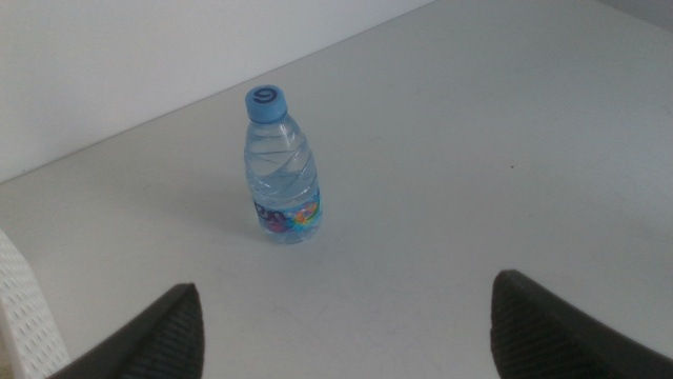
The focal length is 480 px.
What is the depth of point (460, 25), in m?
0.751
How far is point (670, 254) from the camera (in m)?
0.433
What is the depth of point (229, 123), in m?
0.643
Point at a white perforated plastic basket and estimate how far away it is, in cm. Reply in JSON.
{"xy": [36, 357], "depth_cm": 34.9}
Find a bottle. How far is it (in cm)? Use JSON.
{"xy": [281, 174], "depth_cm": 42.3}
